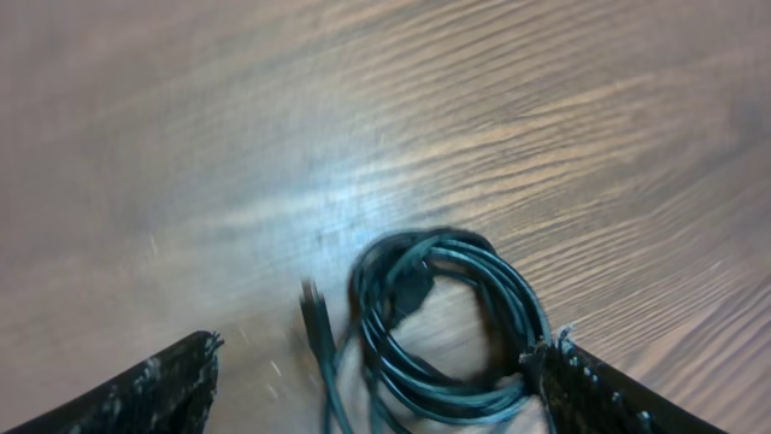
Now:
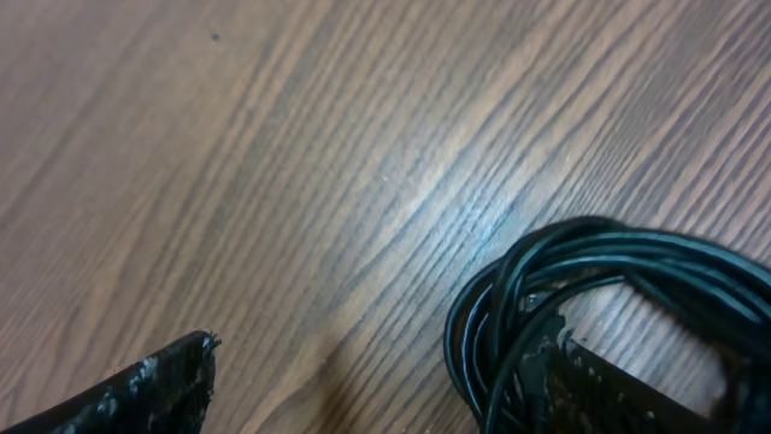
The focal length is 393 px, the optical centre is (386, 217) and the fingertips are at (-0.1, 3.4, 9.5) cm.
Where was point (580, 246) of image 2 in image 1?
[467, 250]
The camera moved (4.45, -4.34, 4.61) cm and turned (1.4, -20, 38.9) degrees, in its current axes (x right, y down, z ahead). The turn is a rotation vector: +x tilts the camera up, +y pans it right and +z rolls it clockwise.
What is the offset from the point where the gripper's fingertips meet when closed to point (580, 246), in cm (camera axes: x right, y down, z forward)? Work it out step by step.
Same point in image 1: (467, 250)
Lens distortion: small
With the camera's turn undone = (467, 250) rotated by (-1.4, 20, -38.9) degrees = (624, 148)
Shift in y = 148 - 246 = -98 px
Pixels from centre = 148 - 217 = -69 px
Depth = (focal length · move down - pixels from centre · move ahead) / shift = (393 · (-4.34) - (-69) · 4.61) / (-98) = (-1705.62 - (-318.09)) / (-98) = -1387.53 / (-98) = 14.2 cm
Right of the camera = (x - centre x) · depth / focal length = (580 - 386) · 14.2 / 393 = 7.0 cm
Down from the camera = (y - centre y) · depth / focal length = (246 - 217) · 14.2 / 393 = 1.0 cm
From the fingertips = (right, down, depth) - fingertips = (7.0, 1.0, 14.2) - (-0.1, 3.4, 9.5) = (7.1, -2.4, 4.7) cm
Would the fingertips close on that exact spot? no
